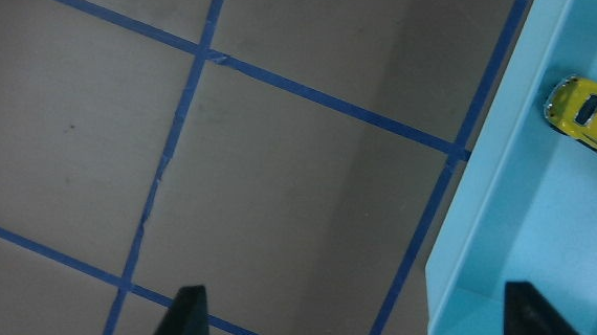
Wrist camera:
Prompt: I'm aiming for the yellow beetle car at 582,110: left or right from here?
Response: Right

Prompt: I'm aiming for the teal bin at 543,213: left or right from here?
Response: Right

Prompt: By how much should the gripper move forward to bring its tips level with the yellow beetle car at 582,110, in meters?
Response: 0.219 m

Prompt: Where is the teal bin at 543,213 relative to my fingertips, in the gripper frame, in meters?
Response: Right by 0.182 m; down by 0.052 m; forward by 0.254 m

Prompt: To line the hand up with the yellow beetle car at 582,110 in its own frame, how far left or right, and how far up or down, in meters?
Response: Right by 0.191 m; up by 0.040 m

